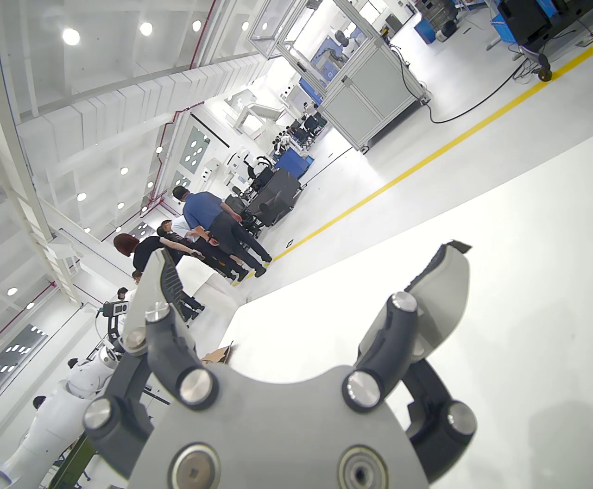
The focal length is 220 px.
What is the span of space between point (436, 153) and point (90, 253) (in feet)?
17.730

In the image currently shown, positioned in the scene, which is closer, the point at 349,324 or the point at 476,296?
the point at 476,296

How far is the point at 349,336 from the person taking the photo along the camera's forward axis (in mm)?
361

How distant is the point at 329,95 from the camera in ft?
7.341

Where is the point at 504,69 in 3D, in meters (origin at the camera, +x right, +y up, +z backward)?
(1.711, 1.326, -1.532)

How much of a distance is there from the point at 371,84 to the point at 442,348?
2.560 m

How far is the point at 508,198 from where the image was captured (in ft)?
0.918

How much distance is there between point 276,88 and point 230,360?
5766mm

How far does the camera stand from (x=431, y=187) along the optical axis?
140.6 centimetres

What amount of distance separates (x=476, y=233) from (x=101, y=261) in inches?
207.47

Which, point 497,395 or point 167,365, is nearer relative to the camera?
point 167,365

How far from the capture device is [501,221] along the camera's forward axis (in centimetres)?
27.1

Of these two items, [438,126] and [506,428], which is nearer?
[506,428]

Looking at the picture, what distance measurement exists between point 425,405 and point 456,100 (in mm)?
2592

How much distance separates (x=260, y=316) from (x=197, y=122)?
5679mm

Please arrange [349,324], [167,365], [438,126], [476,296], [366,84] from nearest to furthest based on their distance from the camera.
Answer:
[167,365]
[476,296]
[349,324]
[438,126]
[366,84]

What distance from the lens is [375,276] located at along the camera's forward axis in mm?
402

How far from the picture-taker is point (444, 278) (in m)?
0.076

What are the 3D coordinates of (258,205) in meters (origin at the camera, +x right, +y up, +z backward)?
(-0.476, 0.469, -3.427)

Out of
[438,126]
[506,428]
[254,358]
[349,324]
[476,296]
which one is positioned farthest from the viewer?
[438,126]

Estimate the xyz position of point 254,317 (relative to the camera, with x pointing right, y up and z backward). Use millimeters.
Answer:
(-111, -258, -699)

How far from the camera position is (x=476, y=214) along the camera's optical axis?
0.308m

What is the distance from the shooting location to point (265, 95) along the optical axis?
506.0 centimetres
